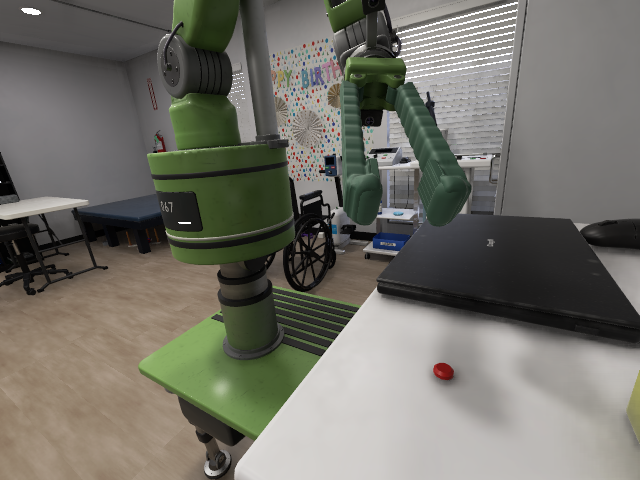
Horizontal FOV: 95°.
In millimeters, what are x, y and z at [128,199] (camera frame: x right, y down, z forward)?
(-3016, -638, 4614)

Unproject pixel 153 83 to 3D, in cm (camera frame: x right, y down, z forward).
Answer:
(-244.7, -230.0, 430.6)

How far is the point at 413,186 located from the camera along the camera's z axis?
9.585 ft

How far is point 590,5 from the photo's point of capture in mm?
595

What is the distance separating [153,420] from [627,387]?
160.8 cm

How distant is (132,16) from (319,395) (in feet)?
13.869

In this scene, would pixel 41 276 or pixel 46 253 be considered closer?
pixel 41 276

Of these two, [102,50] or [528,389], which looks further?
[102,50]

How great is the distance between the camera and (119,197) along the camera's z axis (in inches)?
181.95

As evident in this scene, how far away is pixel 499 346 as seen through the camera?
25.3cm

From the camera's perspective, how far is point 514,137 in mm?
724

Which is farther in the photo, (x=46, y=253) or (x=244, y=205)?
(x=46, y=253)

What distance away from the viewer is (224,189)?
2.091ft

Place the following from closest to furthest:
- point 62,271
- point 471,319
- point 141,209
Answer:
point 471,319, point 62,271, point 141,209

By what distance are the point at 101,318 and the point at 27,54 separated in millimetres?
3748

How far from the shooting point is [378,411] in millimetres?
203

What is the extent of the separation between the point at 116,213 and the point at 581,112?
4193 mm

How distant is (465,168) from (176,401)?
7.235 ft

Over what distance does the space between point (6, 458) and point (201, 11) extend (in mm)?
1790

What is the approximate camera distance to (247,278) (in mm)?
816

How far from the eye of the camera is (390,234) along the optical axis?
2840mm

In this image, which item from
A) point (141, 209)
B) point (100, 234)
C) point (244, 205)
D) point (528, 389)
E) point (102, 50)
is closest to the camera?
point (528, 389)

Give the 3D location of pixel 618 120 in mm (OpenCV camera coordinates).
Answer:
(637, -255, 625)
